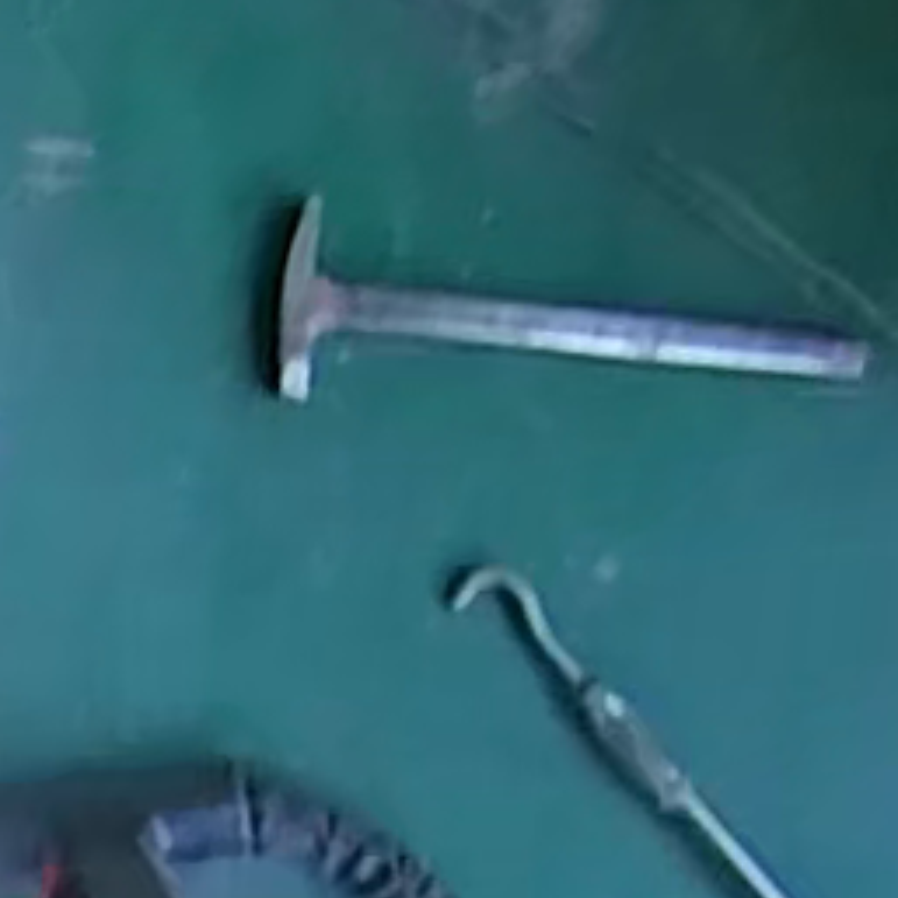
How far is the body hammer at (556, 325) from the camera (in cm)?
109.1
